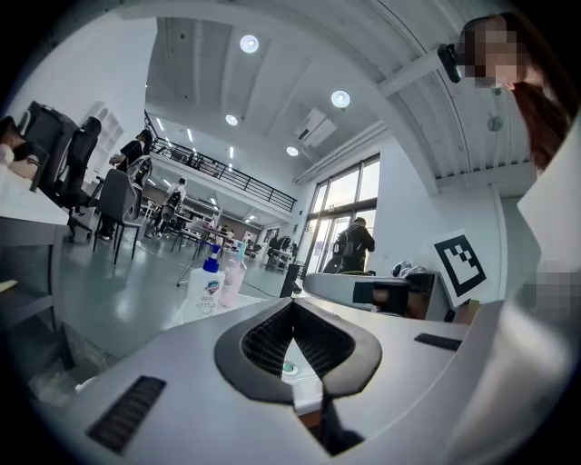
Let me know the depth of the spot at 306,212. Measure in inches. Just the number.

235.6

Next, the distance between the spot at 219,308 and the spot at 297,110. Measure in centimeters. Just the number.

598.2

